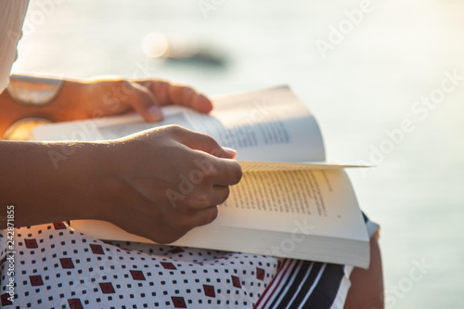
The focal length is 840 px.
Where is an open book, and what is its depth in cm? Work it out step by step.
Pixel: (267, 184)
Edge pixels: (36, 128), (362, 217)
Size in the image = √((362 − 36)² + (217 − 128)²) = 338 px
Actual size ≈ 23.0 cm
Depth = focal length × actual size / size in the image = 840 × 23.0 / 338 = 57.2 cm
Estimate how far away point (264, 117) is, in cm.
63.8
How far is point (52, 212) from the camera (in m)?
0.493
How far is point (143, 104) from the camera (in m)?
0.649
